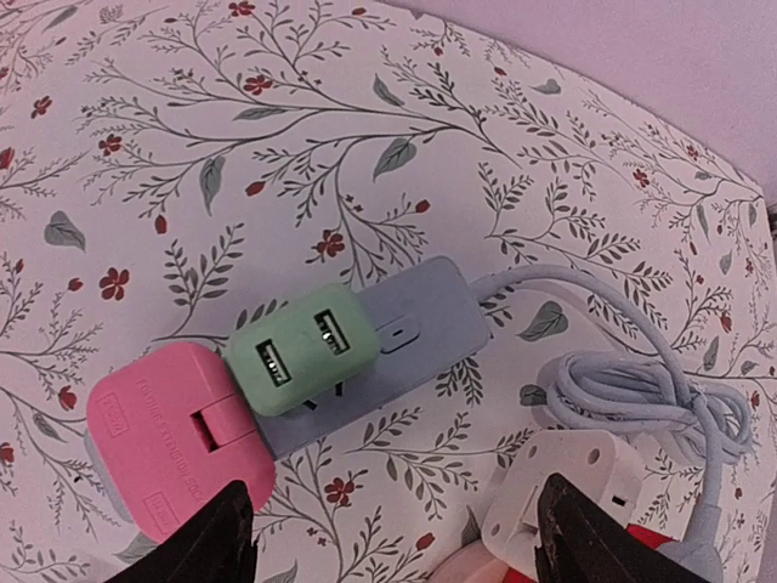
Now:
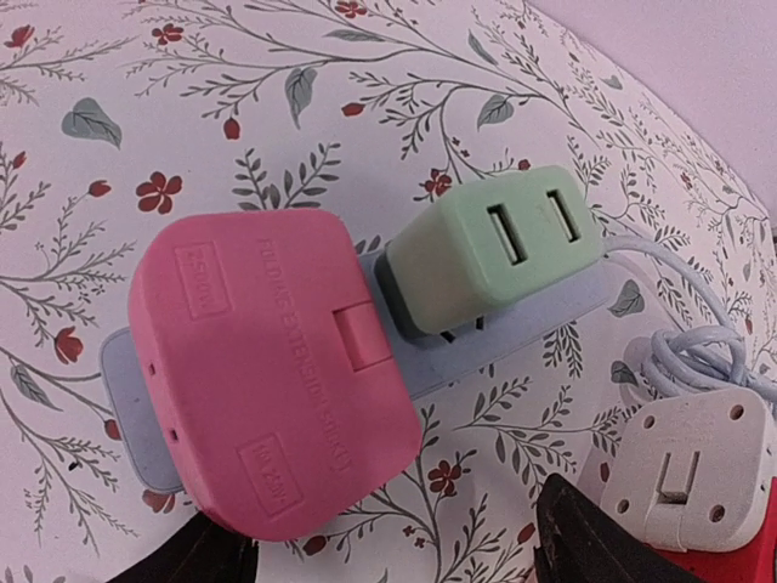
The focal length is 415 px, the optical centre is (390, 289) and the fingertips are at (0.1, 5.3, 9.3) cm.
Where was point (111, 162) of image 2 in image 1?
[80, 263]
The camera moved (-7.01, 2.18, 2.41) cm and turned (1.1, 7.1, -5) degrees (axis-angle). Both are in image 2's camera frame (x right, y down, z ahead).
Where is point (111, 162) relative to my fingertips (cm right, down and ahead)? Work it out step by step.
Match in image 1: (80, 263)
Lens distortion: too large to triangulate
Depth ≈ 12.2 cm
Right of the camera ≈ -10.1 cm
Down from the camera ≈ -4.6 cm
From the fingertips = (right, down, depth) - fingertips = (-10.1, -4.6, 12.2) - (0.1, 5.3, 9.3) = (-10.2, -9.9, 2.9) cm
Between the fingers? no
